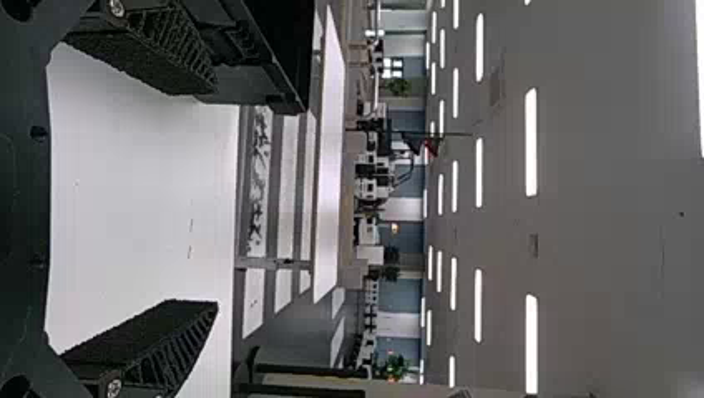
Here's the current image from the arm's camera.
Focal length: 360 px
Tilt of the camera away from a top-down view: 84 degrees
